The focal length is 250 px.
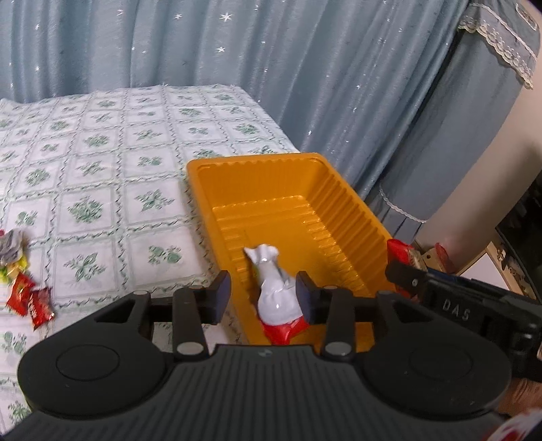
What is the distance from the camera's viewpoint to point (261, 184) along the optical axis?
0.359m

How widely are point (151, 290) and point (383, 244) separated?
0.912 feet

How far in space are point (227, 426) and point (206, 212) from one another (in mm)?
224

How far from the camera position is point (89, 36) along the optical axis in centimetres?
40.6

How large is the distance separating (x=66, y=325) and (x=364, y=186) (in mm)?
1423

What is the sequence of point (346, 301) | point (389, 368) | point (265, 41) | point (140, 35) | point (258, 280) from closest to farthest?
1. point (389, 368)
2. point (346, 301)
3. point (258, 280)
4. point (140, 35)
5. point (265, 41)

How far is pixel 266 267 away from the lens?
0.270m

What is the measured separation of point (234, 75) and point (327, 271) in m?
0.637

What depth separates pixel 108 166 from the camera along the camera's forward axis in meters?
0.338

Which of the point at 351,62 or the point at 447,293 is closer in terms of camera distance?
the point at 447,293

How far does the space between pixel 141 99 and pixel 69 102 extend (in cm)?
20.7

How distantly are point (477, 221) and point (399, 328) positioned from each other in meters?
1.566

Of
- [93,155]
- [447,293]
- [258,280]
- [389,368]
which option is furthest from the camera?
[93,155]

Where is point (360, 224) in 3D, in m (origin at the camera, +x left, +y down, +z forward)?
(-0.129, 0.013, 0.322)

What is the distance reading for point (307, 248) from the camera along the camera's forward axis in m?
0.336

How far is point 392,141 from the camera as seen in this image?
1133 millimetres

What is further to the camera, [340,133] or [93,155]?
[340,133]

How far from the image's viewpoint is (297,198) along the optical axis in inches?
15.78

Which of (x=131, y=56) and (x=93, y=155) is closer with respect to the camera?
(x=93, y=155)

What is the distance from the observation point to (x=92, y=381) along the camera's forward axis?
1.57 inches

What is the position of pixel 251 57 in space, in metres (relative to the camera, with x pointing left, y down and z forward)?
(0.039, -0.493, 0.687)

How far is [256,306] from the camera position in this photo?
0.847 feet

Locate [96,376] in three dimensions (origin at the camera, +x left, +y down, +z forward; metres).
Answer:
(0.041, 0.039, 0.042)
